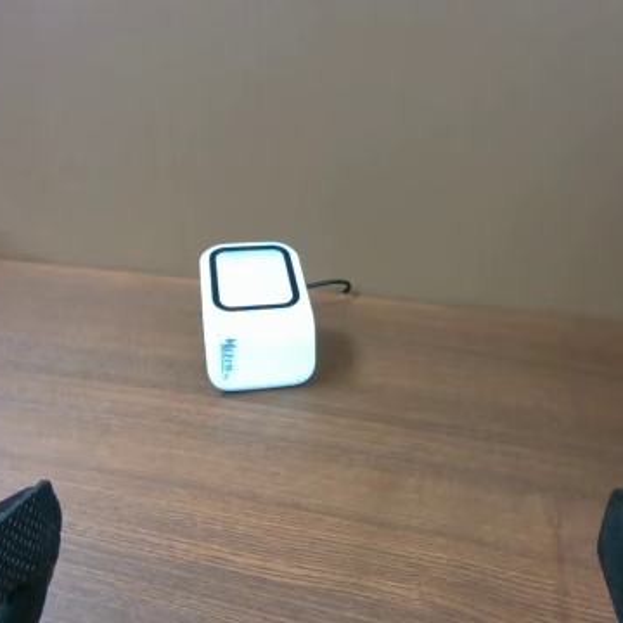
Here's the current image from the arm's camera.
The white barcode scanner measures four inches across.
